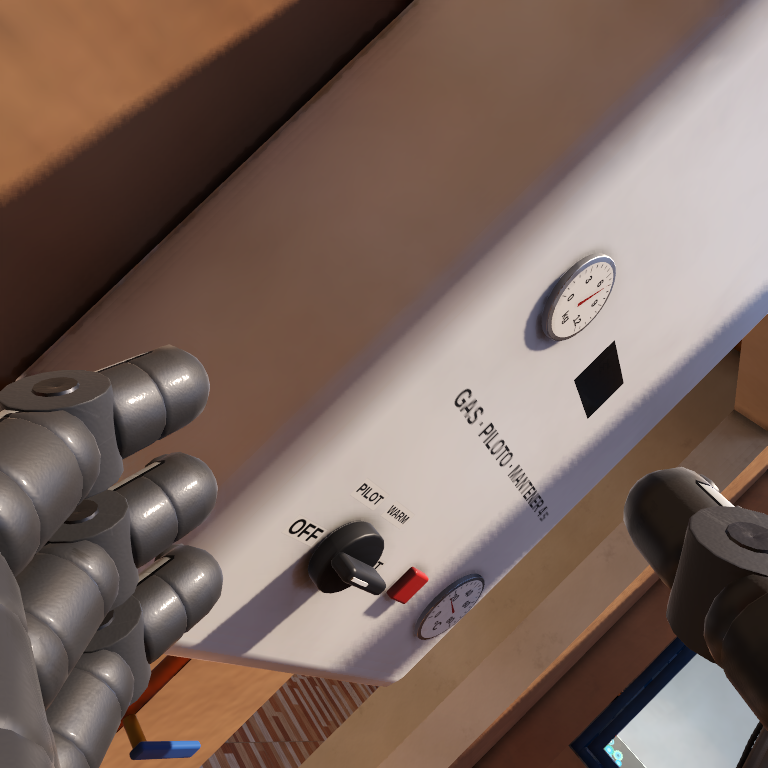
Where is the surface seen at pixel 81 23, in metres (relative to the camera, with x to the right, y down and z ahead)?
(-0.145, -0.173, 0.312)

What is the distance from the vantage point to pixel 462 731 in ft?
6.295

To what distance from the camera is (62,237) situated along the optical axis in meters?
0.365

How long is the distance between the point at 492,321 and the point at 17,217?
25.6 centimetres

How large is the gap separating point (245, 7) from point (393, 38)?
0.085 m

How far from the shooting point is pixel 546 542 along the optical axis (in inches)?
92.46

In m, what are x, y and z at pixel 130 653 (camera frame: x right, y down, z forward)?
(-0.046, 0.049, 0.118)

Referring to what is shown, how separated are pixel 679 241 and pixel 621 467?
2142 mm

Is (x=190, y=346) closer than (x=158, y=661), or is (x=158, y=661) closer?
(x=190, y=346)

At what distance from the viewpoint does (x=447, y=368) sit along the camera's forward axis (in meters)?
0.305

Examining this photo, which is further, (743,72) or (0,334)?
(0,334)

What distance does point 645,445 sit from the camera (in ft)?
7.747

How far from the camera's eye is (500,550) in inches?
19.36

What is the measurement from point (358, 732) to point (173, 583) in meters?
2.493

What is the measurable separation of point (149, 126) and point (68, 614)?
0.328m

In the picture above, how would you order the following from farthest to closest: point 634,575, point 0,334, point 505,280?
1. point 634,575
2. point 0,334
3. point 505,280

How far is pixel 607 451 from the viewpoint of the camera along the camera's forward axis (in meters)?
0.505

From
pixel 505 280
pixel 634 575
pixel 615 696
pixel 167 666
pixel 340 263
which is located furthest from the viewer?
pixel 615 696

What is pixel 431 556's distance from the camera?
0.421 m

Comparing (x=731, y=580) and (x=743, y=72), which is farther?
(x=743, y=72)

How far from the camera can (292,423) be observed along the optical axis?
28.7cm

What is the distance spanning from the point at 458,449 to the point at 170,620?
246mm

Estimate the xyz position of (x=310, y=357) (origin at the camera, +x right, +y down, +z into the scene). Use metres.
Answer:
(-0.034, -0.012, 0.297)
